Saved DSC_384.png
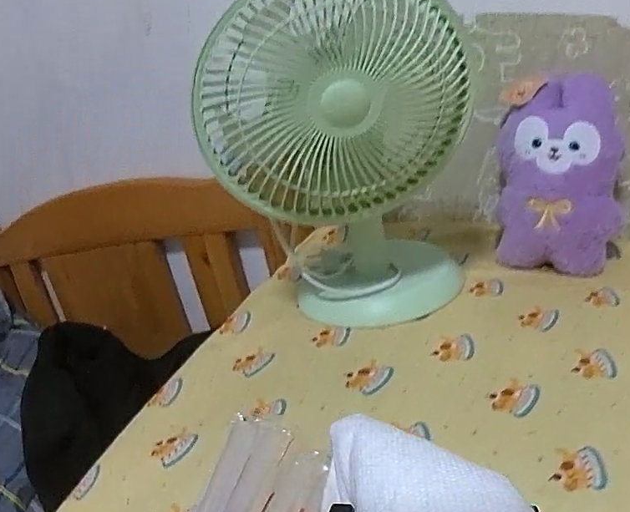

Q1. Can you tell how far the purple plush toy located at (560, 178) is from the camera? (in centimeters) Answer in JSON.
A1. {"answer_cm": 48}

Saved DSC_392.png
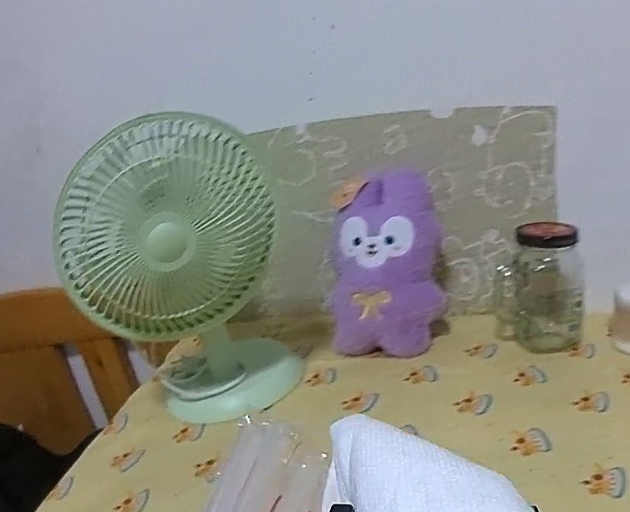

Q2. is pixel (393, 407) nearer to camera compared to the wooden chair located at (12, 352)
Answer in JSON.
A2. {"answer": true}

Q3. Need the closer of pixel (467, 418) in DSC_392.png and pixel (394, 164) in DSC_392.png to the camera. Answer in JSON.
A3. {"answer": "pixel (467, 418) in DSC_392.png"}

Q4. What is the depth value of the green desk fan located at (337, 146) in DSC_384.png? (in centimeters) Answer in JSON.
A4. {"answer_cm": 37}

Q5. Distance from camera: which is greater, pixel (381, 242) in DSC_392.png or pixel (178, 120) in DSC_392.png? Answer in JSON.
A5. {"answer": "pixel (381, 242) in DSC_392.png"}

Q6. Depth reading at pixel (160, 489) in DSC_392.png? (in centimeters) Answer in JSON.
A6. {"answer_cm": 44}

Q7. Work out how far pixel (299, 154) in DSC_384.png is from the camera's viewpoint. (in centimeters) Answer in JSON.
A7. {"answer_cm": 38}

